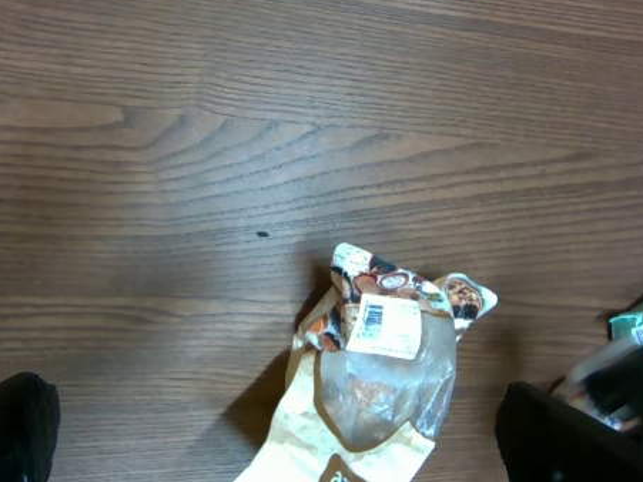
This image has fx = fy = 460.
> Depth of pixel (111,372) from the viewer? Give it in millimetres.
292 mm or so.
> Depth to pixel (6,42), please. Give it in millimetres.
That's 261 mm.
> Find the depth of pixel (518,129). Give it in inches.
Estimated at 15.1 in.
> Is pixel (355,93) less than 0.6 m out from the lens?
yes
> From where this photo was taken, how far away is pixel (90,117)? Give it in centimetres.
It's roughly 27.9 cm from the lens.
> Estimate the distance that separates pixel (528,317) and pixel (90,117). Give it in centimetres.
36.3 cm or so.
